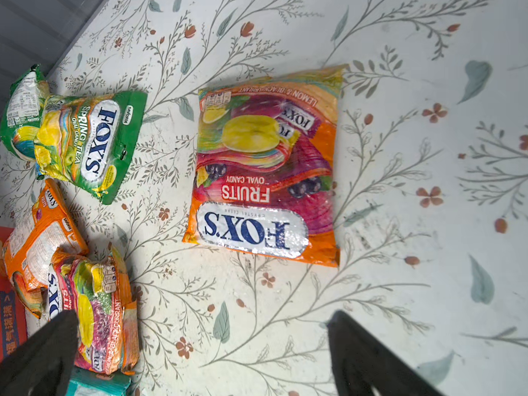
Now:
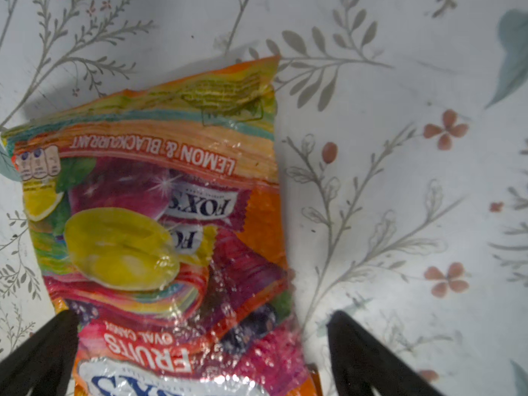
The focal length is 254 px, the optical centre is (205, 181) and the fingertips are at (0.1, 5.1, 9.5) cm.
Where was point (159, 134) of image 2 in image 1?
[285, 86]
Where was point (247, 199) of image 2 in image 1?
[318, 126]
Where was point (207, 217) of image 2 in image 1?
[297, 124]
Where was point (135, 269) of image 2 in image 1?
[257, 141]
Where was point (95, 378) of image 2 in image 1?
[207, 214]
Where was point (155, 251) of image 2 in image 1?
[269, 132]
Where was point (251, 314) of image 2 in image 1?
[307, 179]
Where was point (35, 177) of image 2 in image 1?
[215, 104]
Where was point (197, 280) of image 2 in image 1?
[285, 152]
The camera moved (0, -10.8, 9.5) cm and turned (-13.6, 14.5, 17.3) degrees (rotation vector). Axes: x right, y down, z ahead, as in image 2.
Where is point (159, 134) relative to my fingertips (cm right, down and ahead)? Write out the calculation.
Match in image 1: (285, 86)
Lens distortion: small, but non-square pixels can throw off triangulation
Estimated depth ≈ 9.0 cm
Right of the camera ≈ -1.6 cm
Down from the camera ≈ -1.5 cm
From the fingertips = (right, down, depth) - fingertips = (-1.6, -1.5, 9.0) - (0.1, 5.1, 9.5) = (-1.7, -6.6, -0.5) cm
Between the fingers? no
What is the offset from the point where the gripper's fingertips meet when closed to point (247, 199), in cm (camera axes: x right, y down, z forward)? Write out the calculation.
Match in image 1: (318, 126)
Lens distortion: small
Without the rotation = (318, 126) rotated by (13.6, -14.5, -17.3) degrees = (224, 42)
Parallax in y = 42 - 199 = -157 px
Pixels from centre = 42 - 181 = -139 px
Depth = (focal length * move down - pixels from centre * move ahead) / parallax = (254 * (-10.8) - (-139) * 9.5) / (-157) = (-2743.2 - (-1320.5)) / (-157) = -1422.7 / (-157) = 9.1 cm
Right of the camera = (x - centre x) * depth / focal length = (247 - 205) * 9.1 / 254 = 1.5 cm
Down from the camera = (y - centre y) * depth / focal length = (199 - 181) * 9.1 / 254 = 0.6 cm
From the fingertips = (right, down, depth) - fingertips = (1.5, 0.6, 9.1) - (0.1, 5.1, 9.5) = (1.4, -4.5, -0.4) cm
Between the fingers? no
